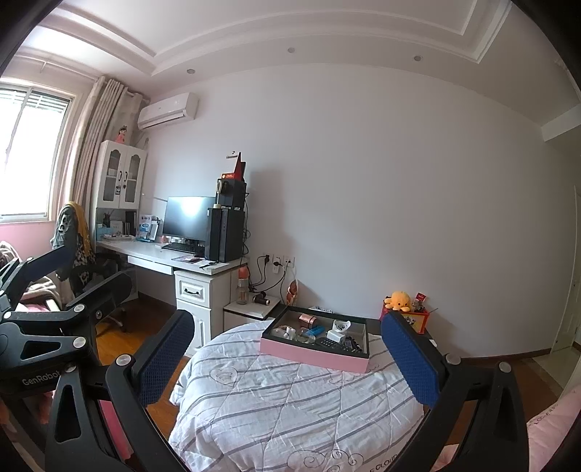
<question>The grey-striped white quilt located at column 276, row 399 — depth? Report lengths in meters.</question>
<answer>0.37</answer>
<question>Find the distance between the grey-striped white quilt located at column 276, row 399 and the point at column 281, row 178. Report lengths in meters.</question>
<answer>1.58</answer>
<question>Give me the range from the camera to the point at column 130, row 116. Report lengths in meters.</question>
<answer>1.87</answer>
